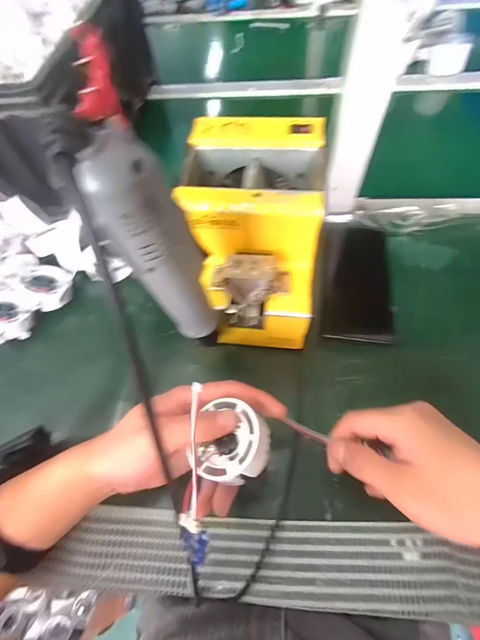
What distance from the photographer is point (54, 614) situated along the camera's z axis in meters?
0.658

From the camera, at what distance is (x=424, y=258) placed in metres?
0.394

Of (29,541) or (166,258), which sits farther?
(29,541)

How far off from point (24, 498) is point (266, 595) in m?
0.197

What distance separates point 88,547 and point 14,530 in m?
0.066

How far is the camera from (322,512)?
272mm

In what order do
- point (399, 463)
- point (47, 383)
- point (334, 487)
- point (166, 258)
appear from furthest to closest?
point (47, 383), point (334, 487), point (399, 463), point (166, 258)

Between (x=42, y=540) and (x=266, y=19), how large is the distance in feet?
3.537

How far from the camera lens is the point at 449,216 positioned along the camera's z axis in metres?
0.404

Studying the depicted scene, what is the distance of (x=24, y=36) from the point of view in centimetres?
48.5

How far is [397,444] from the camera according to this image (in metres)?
0.215

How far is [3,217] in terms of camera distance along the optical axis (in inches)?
17.02

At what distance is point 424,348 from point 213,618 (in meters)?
0.394

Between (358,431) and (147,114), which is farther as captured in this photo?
(147,114)

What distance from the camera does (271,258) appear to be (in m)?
0.281

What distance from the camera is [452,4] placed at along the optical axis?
0.688m

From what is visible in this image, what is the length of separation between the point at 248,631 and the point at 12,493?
11.85 inches

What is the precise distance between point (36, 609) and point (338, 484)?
32.51 inches

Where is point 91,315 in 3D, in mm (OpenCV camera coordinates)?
(-185, -5, 396)

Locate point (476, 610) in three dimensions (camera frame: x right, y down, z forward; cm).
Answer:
(17.3, 21.2, 23.4)

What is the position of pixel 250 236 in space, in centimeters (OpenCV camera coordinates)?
(1.0, -7.3, 28.1)

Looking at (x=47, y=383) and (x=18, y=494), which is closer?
(x=18, y=494)

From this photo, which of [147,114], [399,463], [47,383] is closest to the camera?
[399,463]
